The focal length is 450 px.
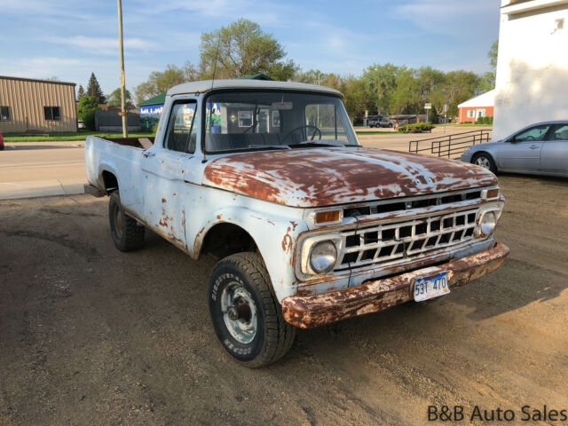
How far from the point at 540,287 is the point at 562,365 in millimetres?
1575

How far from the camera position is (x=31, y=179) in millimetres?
11961

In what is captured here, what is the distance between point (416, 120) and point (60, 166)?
73558 millimetres

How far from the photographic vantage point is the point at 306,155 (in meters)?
3.53

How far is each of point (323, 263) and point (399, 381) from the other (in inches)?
41.6

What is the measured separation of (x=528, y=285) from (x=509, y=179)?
26.8 feet

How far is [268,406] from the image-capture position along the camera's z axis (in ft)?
9.07

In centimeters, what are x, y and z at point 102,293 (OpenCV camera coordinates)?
(-183, 81, 448)

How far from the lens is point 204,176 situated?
3412 mm

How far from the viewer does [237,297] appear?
3229mm

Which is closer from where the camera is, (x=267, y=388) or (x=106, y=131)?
(x=267, y=388)

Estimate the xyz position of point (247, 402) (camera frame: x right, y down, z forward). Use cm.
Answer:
(-23, 119, 279)

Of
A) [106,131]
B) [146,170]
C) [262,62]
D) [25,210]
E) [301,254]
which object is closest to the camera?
[301,254]

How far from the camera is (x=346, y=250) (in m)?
2.74

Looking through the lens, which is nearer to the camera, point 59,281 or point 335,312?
point 335,312

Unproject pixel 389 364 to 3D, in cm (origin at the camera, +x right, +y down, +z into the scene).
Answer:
(76, 110, 322)

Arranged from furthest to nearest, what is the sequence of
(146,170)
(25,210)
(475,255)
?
1. (25,210)
2. (146,170)
3. (475,255)

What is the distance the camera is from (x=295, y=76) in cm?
5909

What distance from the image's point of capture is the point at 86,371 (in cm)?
310

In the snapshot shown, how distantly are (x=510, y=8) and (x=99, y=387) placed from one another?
17.5 metres

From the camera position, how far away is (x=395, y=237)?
294 centimetres

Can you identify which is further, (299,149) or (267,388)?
(299,149)

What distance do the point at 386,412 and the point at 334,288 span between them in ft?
2.62
